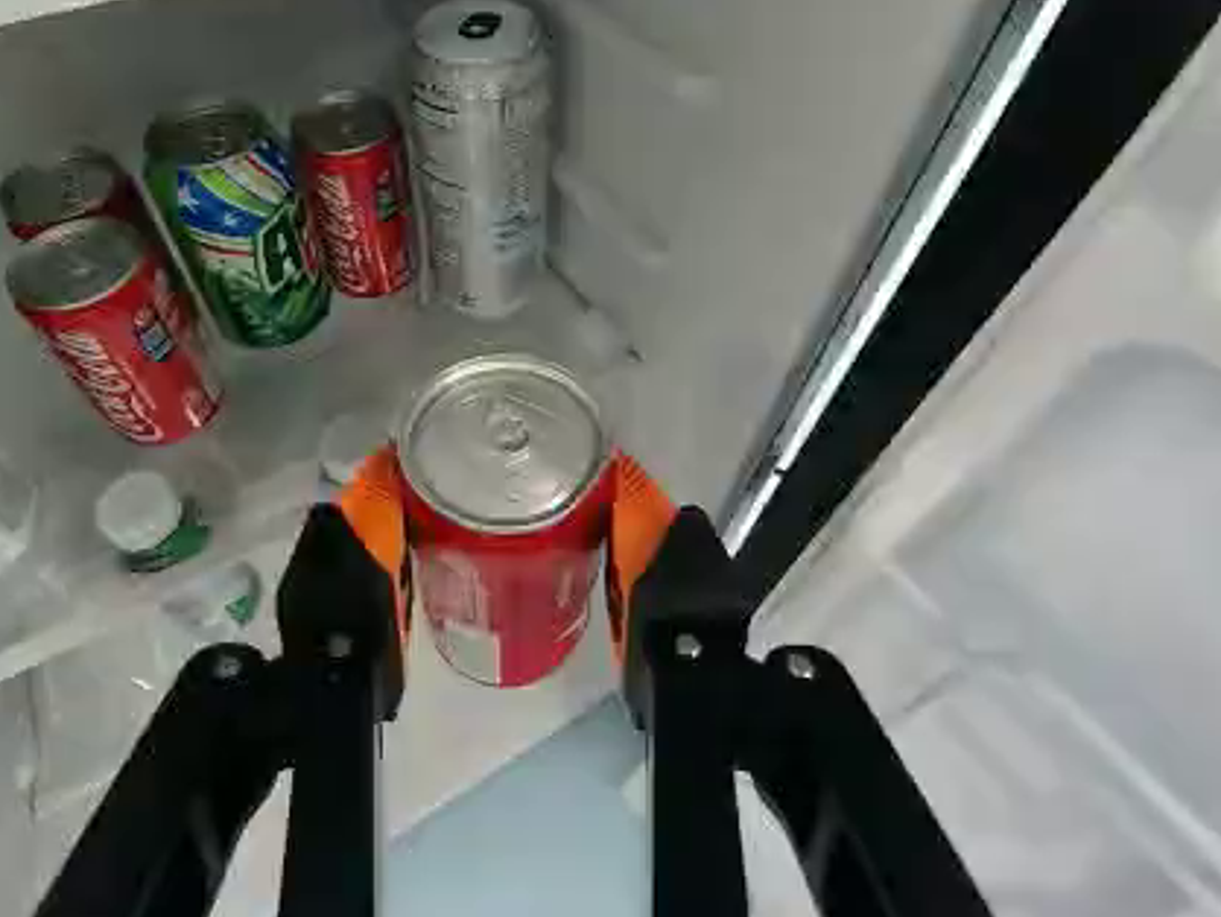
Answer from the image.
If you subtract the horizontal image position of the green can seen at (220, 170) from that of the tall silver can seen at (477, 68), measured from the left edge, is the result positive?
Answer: yes
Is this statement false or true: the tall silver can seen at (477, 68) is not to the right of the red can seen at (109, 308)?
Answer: false
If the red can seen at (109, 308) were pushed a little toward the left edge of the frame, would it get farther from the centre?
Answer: yes
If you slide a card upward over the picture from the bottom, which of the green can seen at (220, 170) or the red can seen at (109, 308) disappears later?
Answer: the green can
